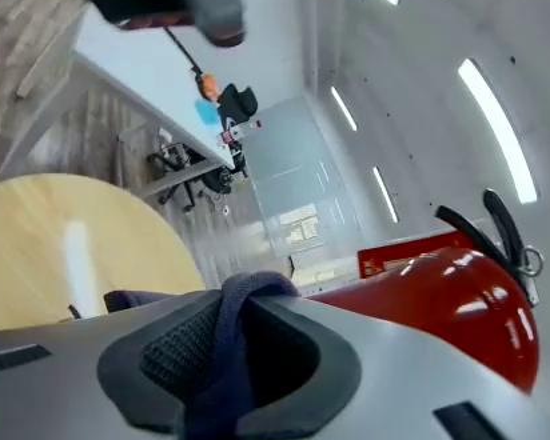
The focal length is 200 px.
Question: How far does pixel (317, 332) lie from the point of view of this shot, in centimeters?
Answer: 7.2 cm

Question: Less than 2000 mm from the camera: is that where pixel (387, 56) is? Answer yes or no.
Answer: no

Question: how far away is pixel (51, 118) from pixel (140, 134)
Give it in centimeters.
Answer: 133.6 cm

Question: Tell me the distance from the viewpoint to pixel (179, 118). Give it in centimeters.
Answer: 55.9 cm

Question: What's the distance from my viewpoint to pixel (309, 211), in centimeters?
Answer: 524.1 cm

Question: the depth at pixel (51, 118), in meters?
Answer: 0.284 m

